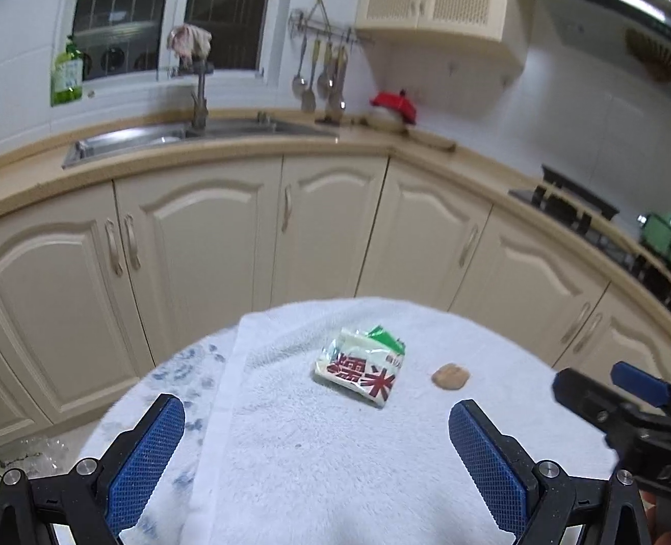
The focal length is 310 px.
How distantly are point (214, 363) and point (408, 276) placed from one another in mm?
968

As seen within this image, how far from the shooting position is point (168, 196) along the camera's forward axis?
0.715 m

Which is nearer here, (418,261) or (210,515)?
(210,515)

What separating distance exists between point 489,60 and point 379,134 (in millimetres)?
661

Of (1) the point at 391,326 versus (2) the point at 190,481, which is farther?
(1) the point at 391,326

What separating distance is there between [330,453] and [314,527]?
0.069 m

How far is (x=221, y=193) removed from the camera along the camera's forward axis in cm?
81.2

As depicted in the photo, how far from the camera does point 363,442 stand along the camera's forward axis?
26.5 cm

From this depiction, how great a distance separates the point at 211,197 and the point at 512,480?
0.857 meters

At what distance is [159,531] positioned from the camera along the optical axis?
159 millimetres

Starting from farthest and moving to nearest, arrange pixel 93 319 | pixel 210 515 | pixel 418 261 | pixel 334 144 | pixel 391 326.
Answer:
1. pixel 418 261
2. pixel 334 144
3. pixel 93 319
4. pixel 391 326
5. pixel 210 515

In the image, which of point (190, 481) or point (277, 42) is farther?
point (277, 42)

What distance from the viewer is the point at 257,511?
19.5 cm

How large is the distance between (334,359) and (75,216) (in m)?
0.670

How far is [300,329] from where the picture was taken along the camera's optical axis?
368mm

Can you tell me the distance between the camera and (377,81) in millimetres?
1568

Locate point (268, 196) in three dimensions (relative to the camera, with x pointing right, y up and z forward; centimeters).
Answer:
(-18.7, 22.2, 91.7)

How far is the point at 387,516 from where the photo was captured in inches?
8.16

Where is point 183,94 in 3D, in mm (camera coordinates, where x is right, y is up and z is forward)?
(-553, 696, 1022)

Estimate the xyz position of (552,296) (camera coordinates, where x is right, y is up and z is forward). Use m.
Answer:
(0.617, -0.048, 0.789)

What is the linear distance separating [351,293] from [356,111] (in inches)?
37.87

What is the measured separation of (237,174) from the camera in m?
0.816

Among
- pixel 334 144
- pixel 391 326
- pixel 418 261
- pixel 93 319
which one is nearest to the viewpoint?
pixel 391 326
